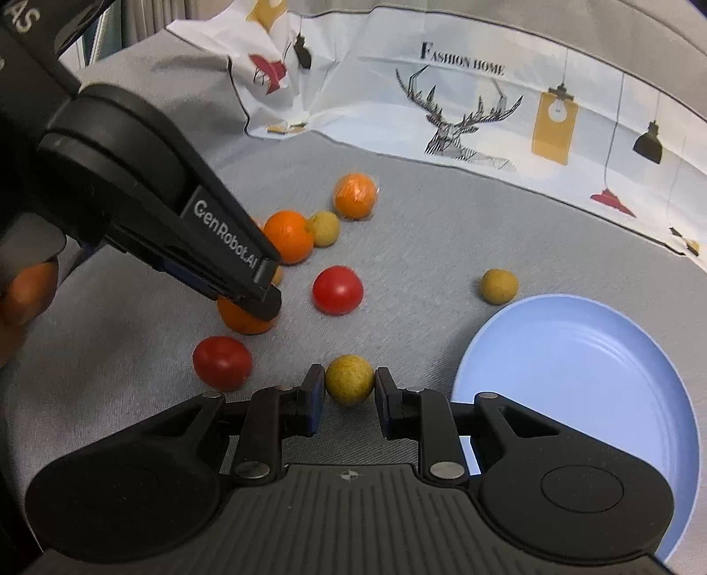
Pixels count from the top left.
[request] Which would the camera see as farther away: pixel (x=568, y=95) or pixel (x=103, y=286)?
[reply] pixel (x=568, y=95)
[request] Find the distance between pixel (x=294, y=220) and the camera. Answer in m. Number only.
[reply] 0.227
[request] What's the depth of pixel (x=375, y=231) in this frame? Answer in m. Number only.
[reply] 0.277
